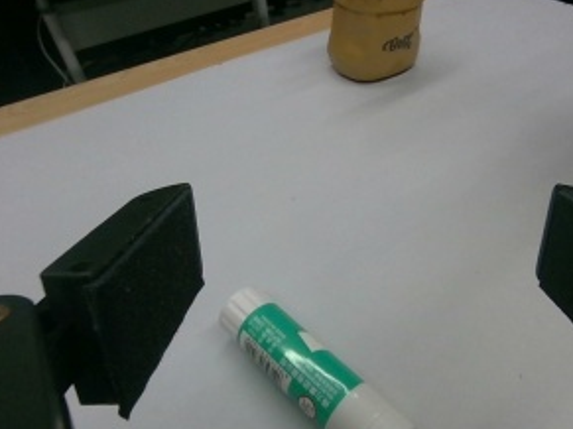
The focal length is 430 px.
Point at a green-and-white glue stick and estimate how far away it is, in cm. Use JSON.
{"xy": [316, 374], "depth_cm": 17.0}
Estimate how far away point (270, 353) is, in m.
0.180
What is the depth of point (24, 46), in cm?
141.5
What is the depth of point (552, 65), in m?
0.400
